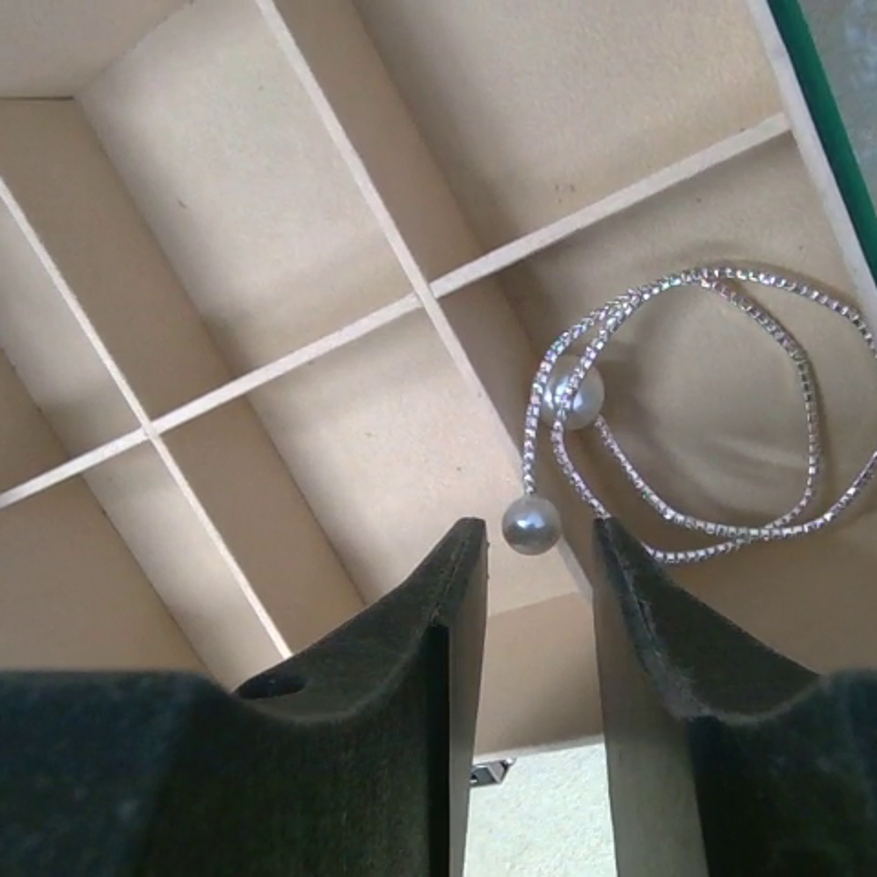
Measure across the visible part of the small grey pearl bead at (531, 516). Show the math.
Real size ≈ 1.2 cm
Endpoints: (531, 496), (531, 554)
Apparent size = 554 - 496 = 58 px
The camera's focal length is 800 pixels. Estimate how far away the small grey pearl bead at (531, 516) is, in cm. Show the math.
Distance from the camera = focal length × real size / apparent size = 800 × 1.2 / 58 = 16.6 cm
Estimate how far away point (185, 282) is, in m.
0.198
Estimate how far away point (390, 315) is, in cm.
15.0
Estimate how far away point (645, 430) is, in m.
0.176
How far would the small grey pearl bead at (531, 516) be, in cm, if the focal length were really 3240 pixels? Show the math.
Distance from the camera = focal length × real size / apparent size = 3240 × 1.2 / 58 = 67.0 cm
